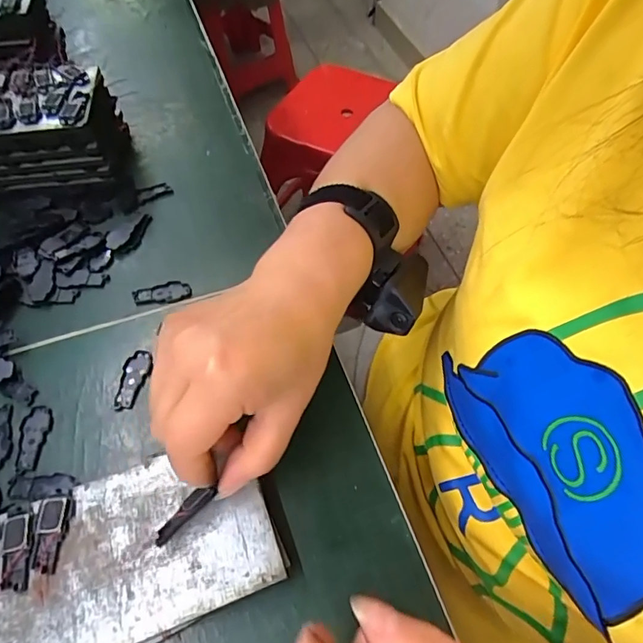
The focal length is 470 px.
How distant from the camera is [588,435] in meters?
0.22

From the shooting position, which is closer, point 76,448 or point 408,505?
point 76,448

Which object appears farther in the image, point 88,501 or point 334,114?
point 334,114

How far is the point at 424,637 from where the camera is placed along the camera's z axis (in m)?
0.17

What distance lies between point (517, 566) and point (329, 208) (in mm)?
230

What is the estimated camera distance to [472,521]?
0.29m

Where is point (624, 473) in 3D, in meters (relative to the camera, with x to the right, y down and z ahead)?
(0.132, 0.066, 0.203)

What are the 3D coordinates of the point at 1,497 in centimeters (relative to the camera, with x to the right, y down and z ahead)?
(-17.6, 9.6, 26.3)

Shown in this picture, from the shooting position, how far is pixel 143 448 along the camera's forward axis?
277mm

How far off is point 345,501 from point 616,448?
13.5 centimetres

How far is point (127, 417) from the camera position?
286mm

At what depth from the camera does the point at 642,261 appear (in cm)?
20.0

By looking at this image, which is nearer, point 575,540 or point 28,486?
point 575,540

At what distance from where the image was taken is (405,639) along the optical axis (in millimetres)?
166

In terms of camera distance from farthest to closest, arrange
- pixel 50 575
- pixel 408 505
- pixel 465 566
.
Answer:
pixel 408 505
pixel 465 566
pixel 50 575

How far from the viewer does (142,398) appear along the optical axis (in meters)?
0.29

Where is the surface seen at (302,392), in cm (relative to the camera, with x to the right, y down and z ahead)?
(-0.9, 3.4, 22.6)

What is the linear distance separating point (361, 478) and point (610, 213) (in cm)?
18.1

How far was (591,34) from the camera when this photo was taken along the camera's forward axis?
20.8cm

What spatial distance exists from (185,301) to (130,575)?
16.9 centimetres

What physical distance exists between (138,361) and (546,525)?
25.1 cm

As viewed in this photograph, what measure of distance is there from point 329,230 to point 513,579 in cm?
22.5

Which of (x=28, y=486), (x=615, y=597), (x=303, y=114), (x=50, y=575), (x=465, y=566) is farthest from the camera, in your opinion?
(x=303, y=114)
